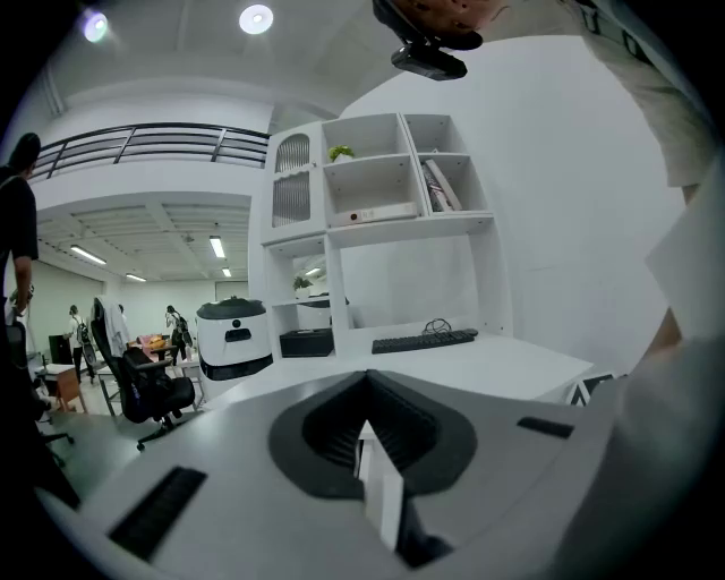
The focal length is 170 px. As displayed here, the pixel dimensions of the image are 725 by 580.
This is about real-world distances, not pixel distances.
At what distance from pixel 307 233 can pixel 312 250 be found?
0.144 meters

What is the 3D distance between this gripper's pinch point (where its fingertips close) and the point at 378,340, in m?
0.706

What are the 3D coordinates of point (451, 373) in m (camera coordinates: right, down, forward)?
(0.245, 0.238, 0.425)

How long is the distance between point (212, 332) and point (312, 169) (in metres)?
1.098

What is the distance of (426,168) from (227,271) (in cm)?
478.4

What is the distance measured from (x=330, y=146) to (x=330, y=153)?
194mm

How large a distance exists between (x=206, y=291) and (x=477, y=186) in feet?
17.617

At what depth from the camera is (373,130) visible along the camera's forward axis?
0.735m

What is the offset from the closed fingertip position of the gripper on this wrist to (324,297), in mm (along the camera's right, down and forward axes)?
(-162, -23, 529)

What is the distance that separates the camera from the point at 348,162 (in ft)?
2.109

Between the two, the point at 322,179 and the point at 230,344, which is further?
the point at 230,344

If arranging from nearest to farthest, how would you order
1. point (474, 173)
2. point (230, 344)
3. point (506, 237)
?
point (474, 173), point (506, 237), point (230, 344)

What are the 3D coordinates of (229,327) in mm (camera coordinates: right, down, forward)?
(-864, 247, 908)

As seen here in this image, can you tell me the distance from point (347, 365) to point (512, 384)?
19.77 inches

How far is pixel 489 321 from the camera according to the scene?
0.706 meters

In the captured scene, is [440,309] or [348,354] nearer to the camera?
[348,354]

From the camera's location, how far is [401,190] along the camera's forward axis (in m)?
0.848

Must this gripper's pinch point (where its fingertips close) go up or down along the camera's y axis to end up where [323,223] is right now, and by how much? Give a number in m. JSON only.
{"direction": "up", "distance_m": 0.309}

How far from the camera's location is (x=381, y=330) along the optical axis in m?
0.852

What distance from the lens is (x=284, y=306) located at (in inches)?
29.99

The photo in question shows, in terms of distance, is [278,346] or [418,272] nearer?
[278,346]

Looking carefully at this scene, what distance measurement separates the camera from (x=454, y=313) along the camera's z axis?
38.98 inches

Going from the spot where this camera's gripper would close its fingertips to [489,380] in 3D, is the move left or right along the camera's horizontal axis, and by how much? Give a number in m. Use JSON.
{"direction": "right", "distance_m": 0.305}

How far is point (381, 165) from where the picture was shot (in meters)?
0.681

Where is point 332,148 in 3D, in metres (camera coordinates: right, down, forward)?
(-0.158, -0.684, 0.684)

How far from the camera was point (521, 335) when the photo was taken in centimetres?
69.4

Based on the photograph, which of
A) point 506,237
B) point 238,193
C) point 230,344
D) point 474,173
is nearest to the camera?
point 474,173
